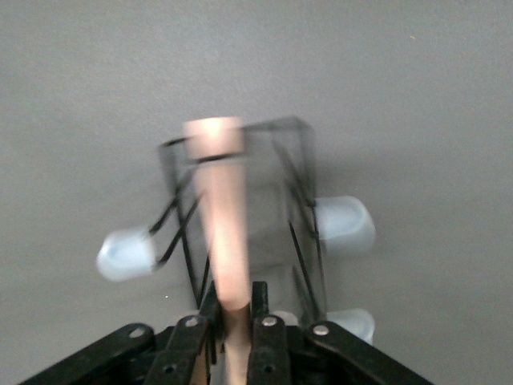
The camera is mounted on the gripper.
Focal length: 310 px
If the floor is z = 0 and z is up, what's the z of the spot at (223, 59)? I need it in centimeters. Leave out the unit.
0.0
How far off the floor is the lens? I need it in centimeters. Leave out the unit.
29.0
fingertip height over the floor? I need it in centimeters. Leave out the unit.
14.4
